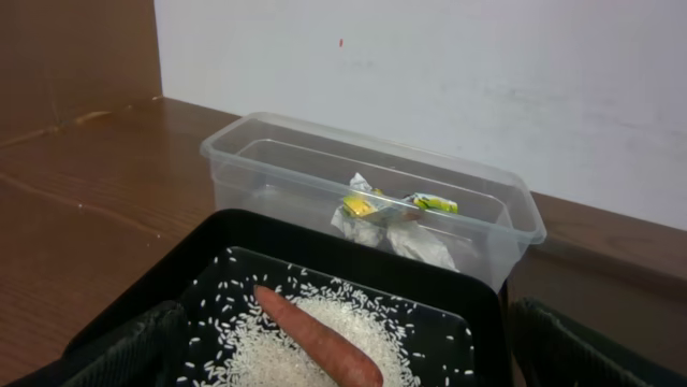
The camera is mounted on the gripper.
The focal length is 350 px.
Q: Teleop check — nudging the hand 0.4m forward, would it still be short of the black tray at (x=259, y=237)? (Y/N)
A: N
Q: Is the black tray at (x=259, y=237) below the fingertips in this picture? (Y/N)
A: N
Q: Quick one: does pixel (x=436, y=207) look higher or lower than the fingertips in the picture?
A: higher
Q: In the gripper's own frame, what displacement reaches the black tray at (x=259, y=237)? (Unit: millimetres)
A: 86mm to the left, then 119mm down, then 221mm forward
